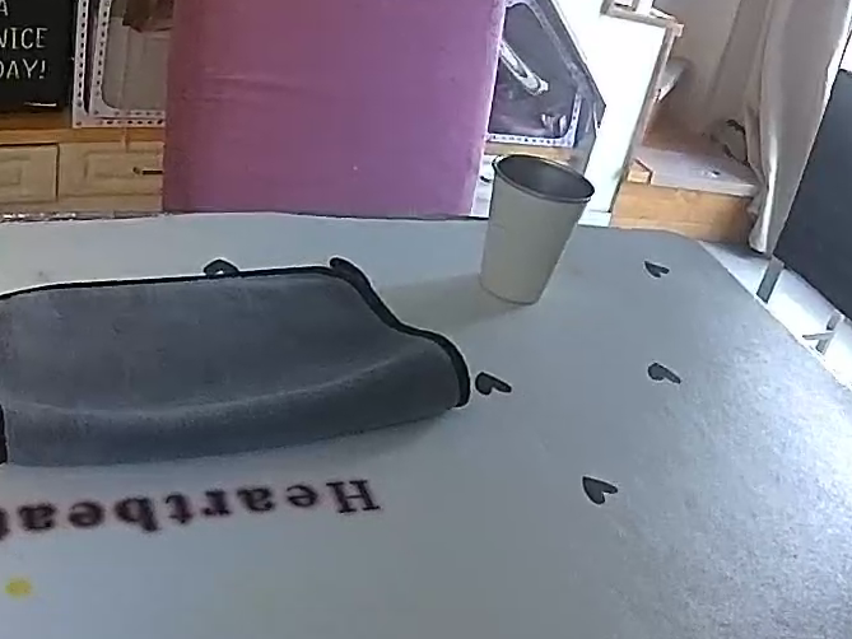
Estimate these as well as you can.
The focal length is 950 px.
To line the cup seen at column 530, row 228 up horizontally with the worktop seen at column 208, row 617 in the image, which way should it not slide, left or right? Right.
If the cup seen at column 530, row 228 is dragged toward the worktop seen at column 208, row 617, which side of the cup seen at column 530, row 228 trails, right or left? Right.
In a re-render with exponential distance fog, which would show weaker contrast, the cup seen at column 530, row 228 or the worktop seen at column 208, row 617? The cup.
